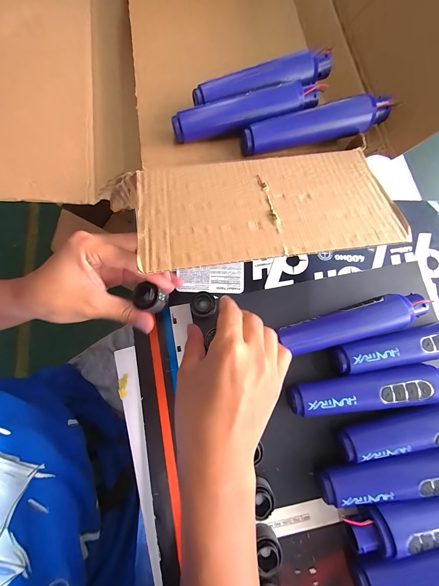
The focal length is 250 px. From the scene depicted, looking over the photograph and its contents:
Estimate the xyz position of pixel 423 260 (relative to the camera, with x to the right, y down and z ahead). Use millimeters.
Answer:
(260, -42, 313)

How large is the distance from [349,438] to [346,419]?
0.024 metres

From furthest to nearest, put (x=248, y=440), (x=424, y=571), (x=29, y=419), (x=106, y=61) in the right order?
(x=106, y=61) > (x=29, y=419) > (x=424, y=571) > (x=248, y=440)

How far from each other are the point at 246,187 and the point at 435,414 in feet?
0.981

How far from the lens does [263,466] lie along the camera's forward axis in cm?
26.3

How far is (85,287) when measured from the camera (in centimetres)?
22.5

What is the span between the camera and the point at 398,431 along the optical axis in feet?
0.800

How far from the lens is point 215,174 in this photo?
256mm

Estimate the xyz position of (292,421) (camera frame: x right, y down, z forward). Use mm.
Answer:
(84, 147, 282)

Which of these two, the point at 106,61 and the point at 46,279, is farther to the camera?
the point at 106,61

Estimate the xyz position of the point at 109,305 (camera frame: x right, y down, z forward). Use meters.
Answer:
(-0.105, 0.012, 0.233)

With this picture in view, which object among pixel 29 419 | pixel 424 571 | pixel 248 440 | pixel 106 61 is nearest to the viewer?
pixel 248 440

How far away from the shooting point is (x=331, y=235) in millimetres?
220

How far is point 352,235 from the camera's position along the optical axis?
0.721 ft

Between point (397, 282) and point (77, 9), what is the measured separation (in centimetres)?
61.8

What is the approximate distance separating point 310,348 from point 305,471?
0.129 m

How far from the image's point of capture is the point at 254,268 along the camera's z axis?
31.0 cm

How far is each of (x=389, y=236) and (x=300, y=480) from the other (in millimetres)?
259

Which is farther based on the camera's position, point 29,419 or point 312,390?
point 29,419

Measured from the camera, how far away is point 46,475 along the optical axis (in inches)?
10.94

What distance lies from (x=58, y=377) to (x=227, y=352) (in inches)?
15.26

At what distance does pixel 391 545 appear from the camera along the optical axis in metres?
0.219

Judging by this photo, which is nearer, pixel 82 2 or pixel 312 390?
pixel 312 390
